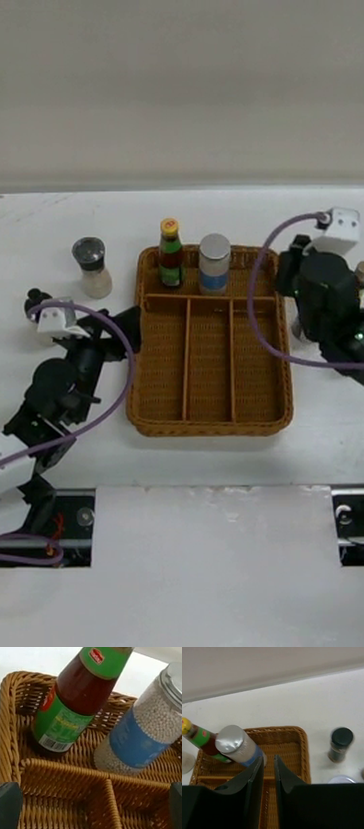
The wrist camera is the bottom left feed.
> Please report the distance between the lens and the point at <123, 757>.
0.39 meters
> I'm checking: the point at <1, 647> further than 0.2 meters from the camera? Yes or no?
yes
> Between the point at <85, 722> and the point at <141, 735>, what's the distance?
0.06 meters
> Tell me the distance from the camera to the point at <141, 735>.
0.36 meters
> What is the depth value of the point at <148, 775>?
0.46 meters
